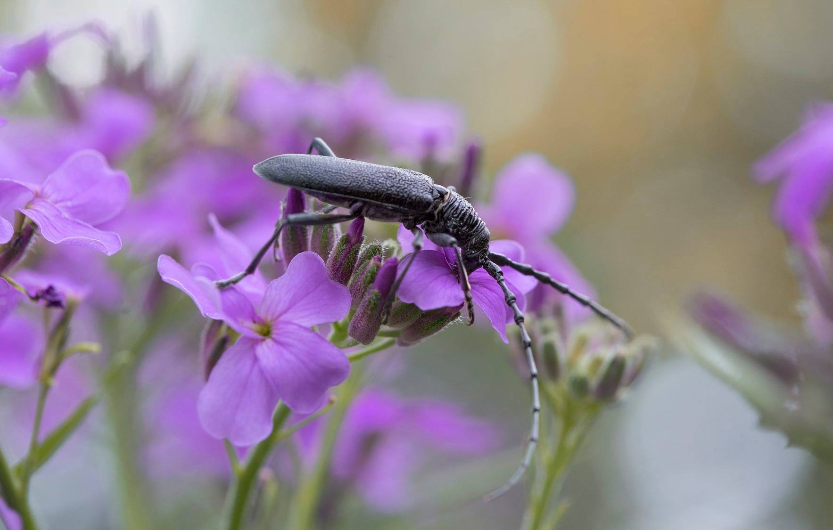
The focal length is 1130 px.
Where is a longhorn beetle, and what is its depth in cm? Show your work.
Position in the image: (413, 215)
Edges: (280, 155), (630, 334)
Size in the image = √((630 - 280)² + (334 - 155)²) = 393 px
True size ≈ 3.6 cm
Depth = focal length × true size / size in the image = 1130 × 3.6 / 393 = 10.4 cm
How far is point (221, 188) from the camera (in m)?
0.139
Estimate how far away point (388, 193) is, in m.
0.104
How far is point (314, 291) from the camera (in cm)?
9.1
